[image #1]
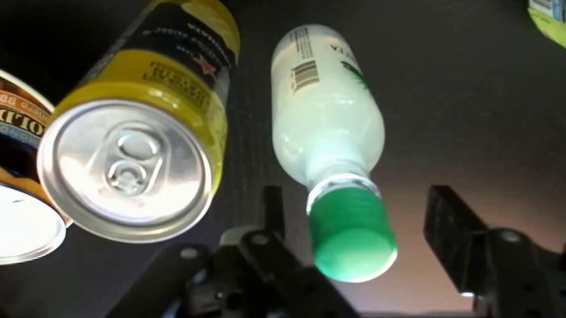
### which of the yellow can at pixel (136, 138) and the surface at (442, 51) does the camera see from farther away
Of the yellow can at pixel (136, 138) and the surface at (442, 51), the one with the larger depth is the surface at (442, 51).

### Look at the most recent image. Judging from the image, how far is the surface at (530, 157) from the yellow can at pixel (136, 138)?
Measured in 3D, the distance from the surface at (530, 157) to the yellow can at pixel (136, 138) is 280 mm.

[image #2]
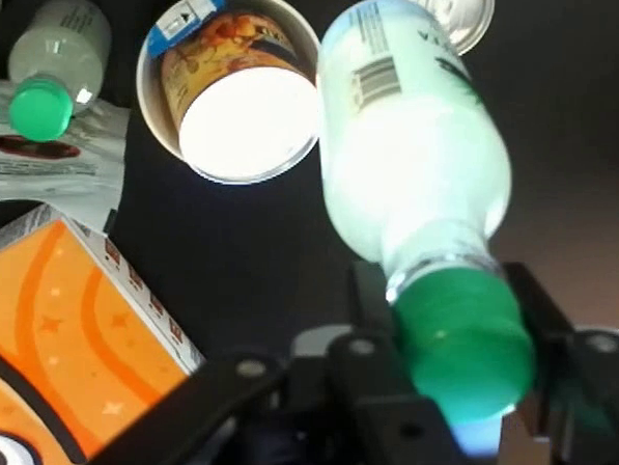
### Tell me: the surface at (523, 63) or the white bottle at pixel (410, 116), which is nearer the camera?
Weighing the surface at (523, 63) against the white bottle at pixel (410, 116) for camera distance, the nearer is the white bottle at pixel (410, 116).

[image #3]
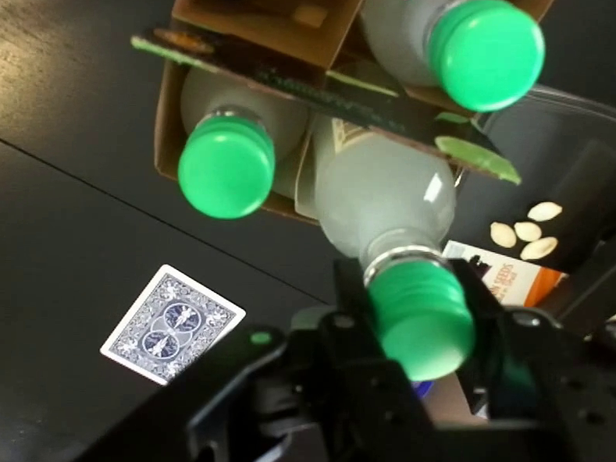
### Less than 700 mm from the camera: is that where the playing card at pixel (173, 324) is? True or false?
true

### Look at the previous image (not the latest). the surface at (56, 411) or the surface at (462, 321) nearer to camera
Of the two, the surface at (56, 411) and the surface at (462, 321), the one nearest the camera is the surface at (462, 321).

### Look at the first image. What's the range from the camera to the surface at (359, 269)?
The surface at (359, 269) is at a depth of 138 mm.

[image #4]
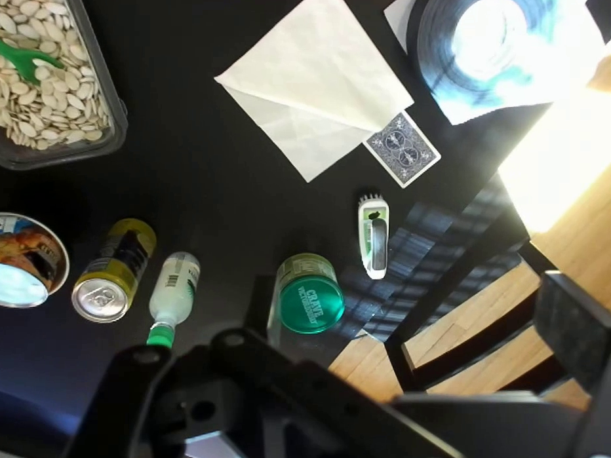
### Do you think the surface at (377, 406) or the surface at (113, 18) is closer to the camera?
From the camera's viewpoint, the closer of the surface at (377, 406) and the surface at (113, 18) is the surface at (377, 406).

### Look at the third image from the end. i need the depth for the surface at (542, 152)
The distance between the lens and the surface at (542, 152) is 588 mm.

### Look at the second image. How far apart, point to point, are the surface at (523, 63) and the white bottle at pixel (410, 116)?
The surface at (523, 63) and the white bottle at pixel (410, 116) are 388 mm apart.

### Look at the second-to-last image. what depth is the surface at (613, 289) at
In camera coordinates, the surface at (613, 289) has a depth of 326 mm.

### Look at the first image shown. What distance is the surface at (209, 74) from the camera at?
Measured from the camera, the surface at (209, 74) is 184 mm away.

